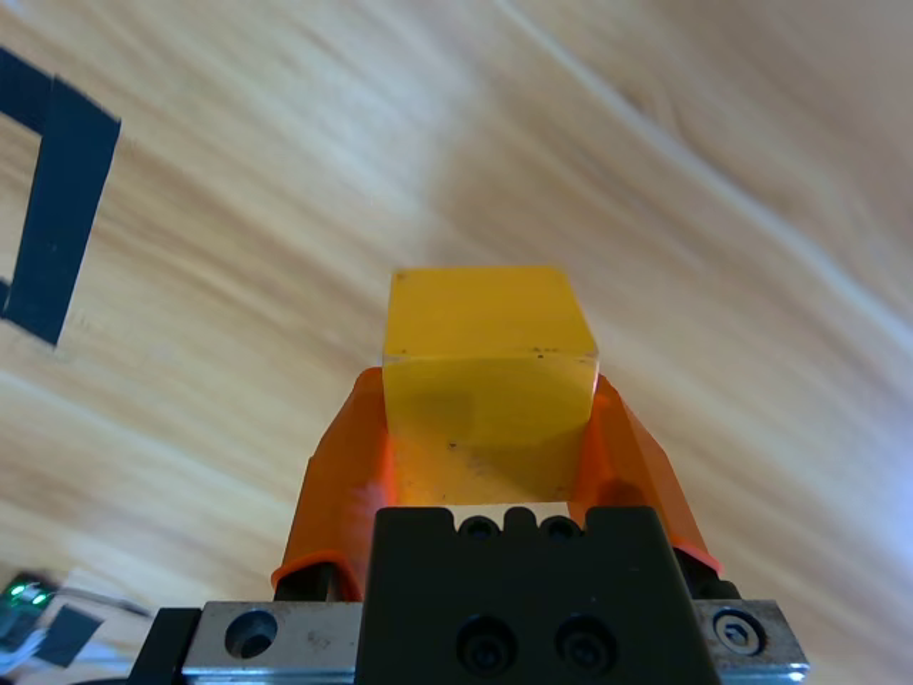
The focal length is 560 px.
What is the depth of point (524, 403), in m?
0.117
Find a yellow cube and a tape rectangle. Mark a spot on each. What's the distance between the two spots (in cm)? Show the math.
Yellow cube: at (488, 371), depth: about 11.1 cm
Tape rectangle: at (50, 193), depth: about 17.8 cm
Difference across the image: about 14.8 cm
Depth difference = 17.8 - 11.1 = 6.7 cm
Total distance = sqrt(difference across the image^2 + depth difference^2) = sqrt(14.8^2 + 6.7^2) = 16.2 cm
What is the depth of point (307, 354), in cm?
20.6
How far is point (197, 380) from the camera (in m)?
0.218
